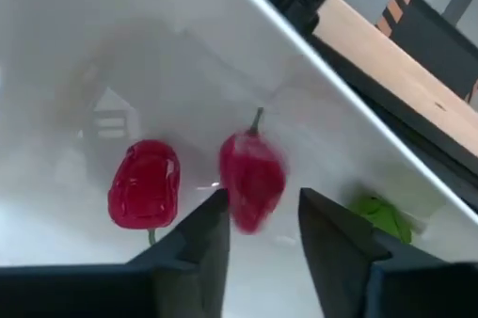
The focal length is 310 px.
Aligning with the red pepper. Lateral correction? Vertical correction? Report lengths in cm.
left 0.6, up 0.4
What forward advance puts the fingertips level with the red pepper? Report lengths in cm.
0.8
